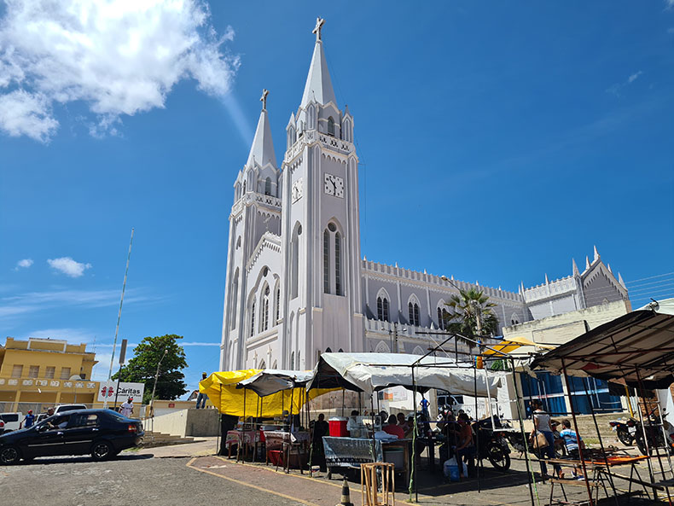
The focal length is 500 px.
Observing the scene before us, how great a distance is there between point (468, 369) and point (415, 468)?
398 cm

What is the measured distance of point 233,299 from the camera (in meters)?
42.3

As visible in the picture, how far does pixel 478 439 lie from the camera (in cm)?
1130

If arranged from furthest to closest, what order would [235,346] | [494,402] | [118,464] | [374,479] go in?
[235,346], [494,402], [118,464], [374,479]

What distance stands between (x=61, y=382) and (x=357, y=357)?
3366cm

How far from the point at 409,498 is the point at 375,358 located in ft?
11.2

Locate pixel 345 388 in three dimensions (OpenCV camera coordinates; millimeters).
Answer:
(256, 3877, 14172)

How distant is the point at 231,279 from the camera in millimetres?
42688

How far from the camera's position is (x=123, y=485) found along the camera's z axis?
980 cm

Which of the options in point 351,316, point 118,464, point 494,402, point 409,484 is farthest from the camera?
point 351,316

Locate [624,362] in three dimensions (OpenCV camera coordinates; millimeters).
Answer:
(4582, 1743, 7914)

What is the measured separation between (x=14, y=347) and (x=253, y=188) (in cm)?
2374

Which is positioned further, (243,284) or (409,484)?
(243,284)

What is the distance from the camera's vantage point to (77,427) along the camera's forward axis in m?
14.6

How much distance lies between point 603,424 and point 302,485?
36.5 ft

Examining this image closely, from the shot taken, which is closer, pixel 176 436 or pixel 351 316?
pixel 176 436

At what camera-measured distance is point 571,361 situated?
7398 millimetres

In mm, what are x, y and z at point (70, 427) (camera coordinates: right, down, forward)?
(-7818, 5104, 14539)

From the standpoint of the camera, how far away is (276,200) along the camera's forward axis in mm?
44031

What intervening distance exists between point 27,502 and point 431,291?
38816 mm

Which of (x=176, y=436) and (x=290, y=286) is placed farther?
(x=290, y=286)

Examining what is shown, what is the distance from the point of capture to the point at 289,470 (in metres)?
12.3

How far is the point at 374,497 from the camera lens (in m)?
6.74
